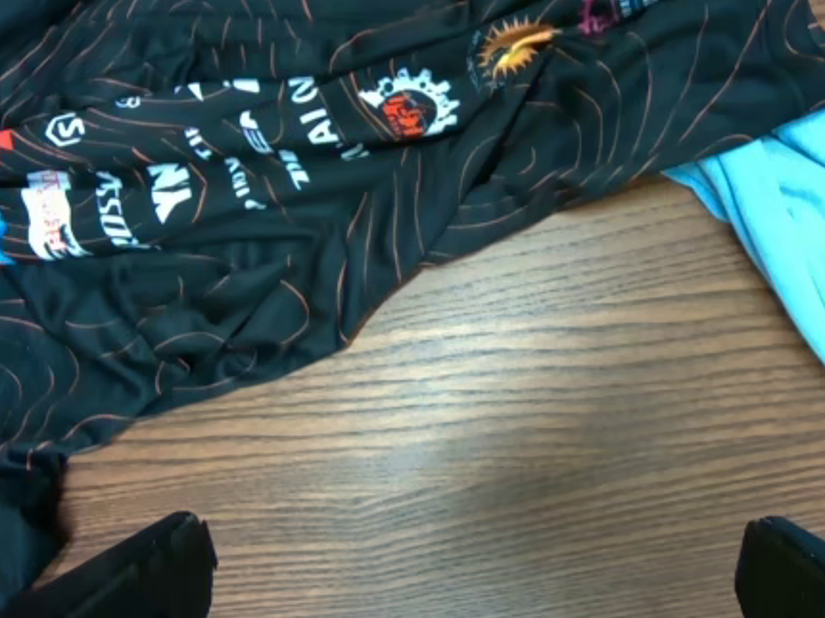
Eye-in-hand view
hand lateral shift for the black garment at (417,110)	left: 0.03 meters
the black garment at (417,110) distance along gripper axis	0.23 meters
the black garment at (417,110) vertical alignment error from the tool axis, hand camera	up: 0.04 meters
